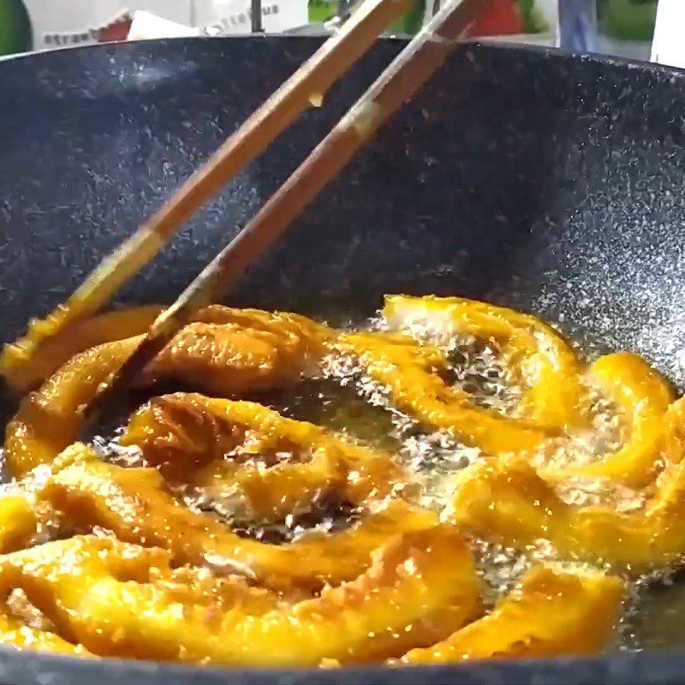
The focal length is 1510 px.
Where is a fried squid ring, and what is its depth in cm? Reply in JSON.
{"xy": [208, 536], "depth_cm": 38.3}
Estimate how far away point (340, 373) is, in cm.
47.4
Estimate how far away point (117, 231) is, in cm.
51.2
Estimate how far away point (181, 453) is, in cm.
42.6
